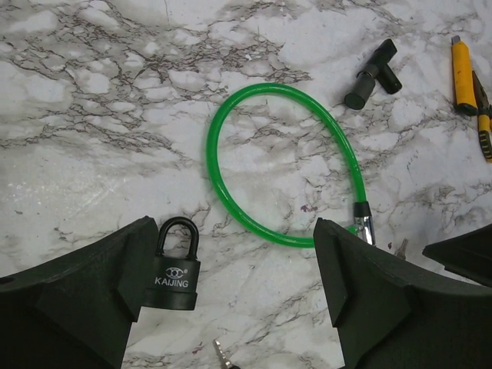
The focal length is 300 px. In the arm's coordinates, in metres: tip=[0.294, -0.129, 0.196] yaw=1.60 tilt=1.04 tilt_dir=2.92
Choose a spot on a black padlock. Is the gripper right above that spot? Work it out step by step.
Black padlock: pixel (171, 291)
Spot straight below the gripper: (177, 225)
Offset right in the image: about -0.006 m
Offset up in the image: about -0.063 m
Image right, in the arm's axes = (cos(yaw), sin(yaw)) = (cos(1.60), sin(1.60)) = (-0.029, 1.000)
Image up, in the arm's axes = (-sin(yaw), cos(yaw)) = (-1.000, -0.029)
Move = offset right * image right + offset up * image up = -0.006 * (-0.029, 1.000) + (-0.063) * (-1.000, -0.029) = (0.063, -0.004) m
Target = tip + move = (0.294, -0.129) + (0.063, -0.004) = (0.357, -0.133) m
Distance to move = sqrt(0.063^2 + (-0.004)^2) = 0.063 m
Lined up (within 0.02 m)? 0.063 >= 0.02, so no
